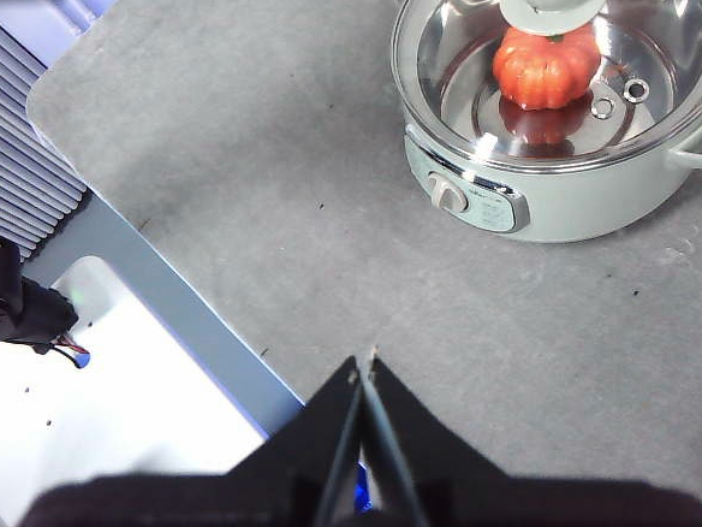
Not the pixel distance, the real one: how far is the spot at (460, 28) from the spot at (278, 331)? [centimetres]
32 cm
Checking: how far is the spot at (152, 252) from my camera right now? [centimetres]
63 cm
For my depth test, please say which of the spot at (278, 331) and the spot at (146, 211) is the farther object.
The spot at (146, 211)
